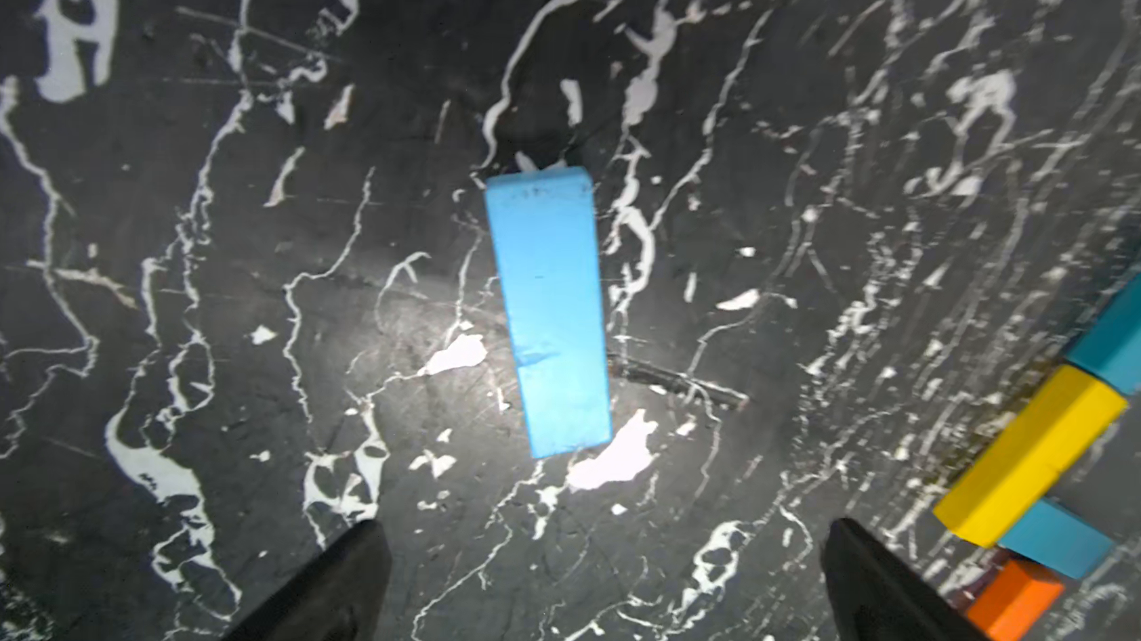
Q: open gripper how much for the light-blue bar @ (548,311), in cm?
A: 2.9 cm
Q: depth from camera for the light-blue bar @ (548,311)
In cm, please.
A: 13.6 cm
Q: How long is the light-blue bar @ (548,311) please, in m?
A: 0.089 m
